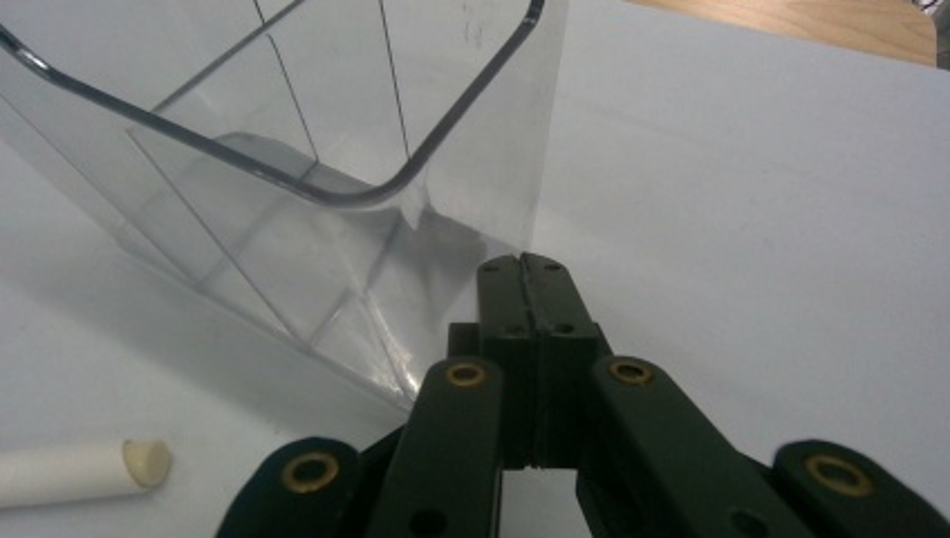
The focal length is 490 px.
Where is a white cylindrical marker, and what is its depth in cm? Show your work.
Position in the image: (117, 467)
Endpoints: (82, 445), (87, 499)
Span in pixels = √((87 - 82)² + (499 - 445)²) = 54 px
True span ≈ 1.2 cm
Depth = focal length × true span / span in pixels = 490 × 1.2 / 54 = 10.9 cm
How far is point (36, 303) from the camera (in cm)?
14.7
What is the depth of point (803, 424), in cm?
12.4
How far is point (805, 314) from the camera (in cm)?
14.1
